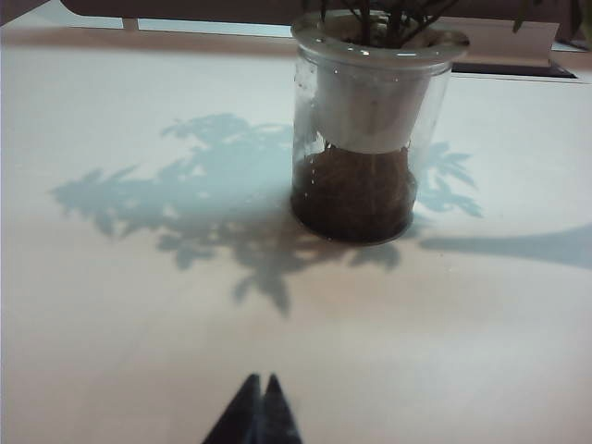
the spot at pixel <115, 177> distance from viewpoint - 37.5 cm
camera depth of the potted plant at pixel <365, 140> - 28.0 cm
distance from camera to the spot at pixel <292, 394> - 22.4 cm
